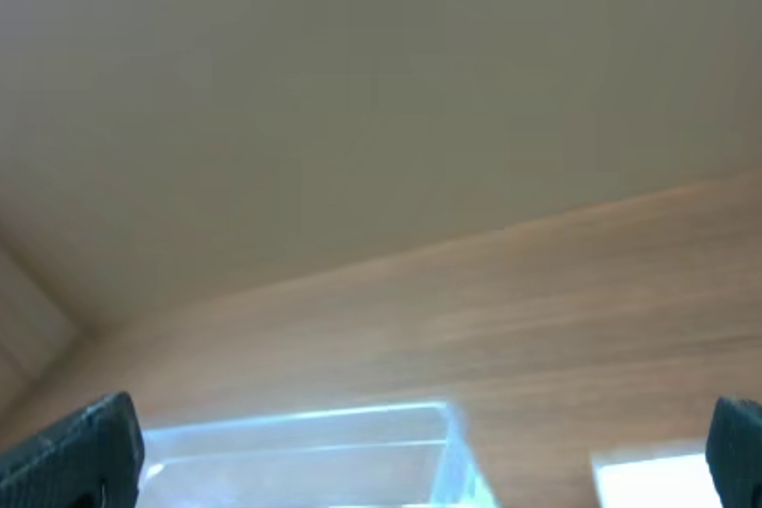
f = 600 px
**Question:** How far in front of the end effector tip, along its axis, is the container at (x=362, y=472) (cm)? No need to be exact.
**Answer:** 23 centimeters or so.

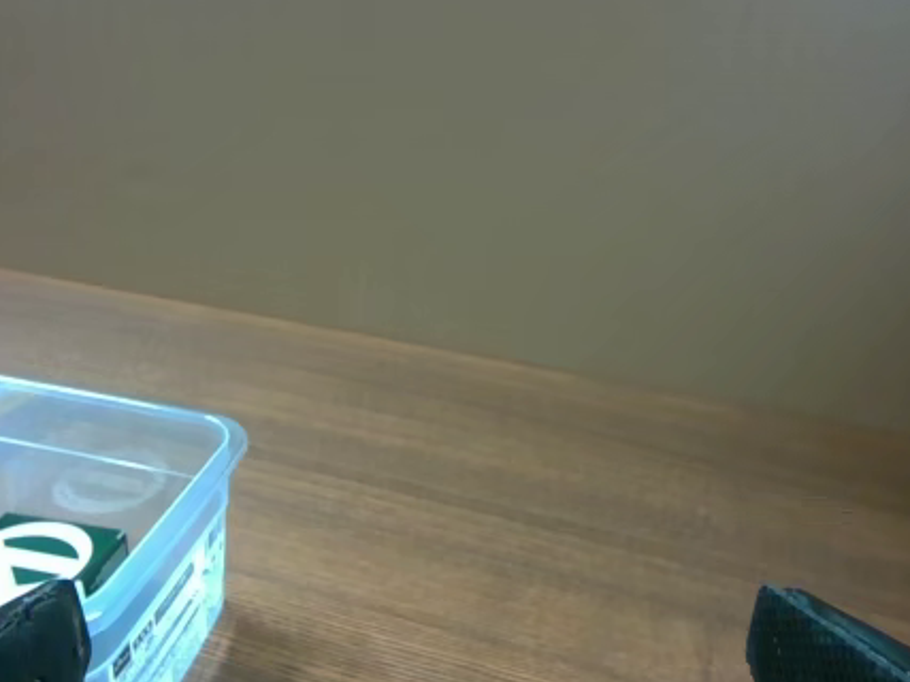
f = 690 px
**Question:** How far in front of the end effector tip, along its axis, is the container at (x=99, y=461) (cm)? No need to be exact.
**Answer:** 21 centimeters or so.

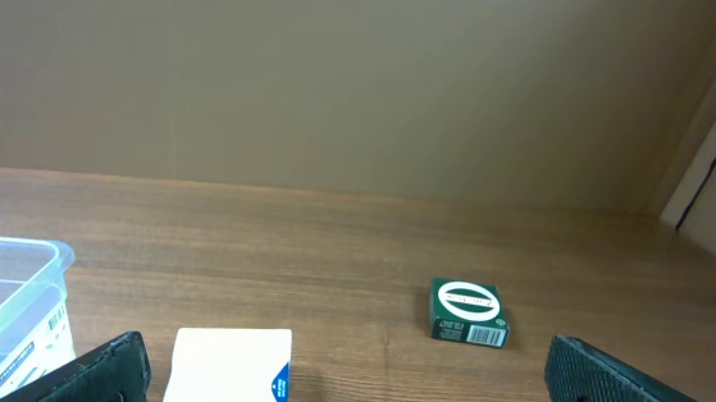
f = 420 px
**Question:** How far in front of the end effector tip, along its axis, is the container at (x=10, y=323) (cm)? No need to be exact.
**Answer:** 10 centimeters or so.

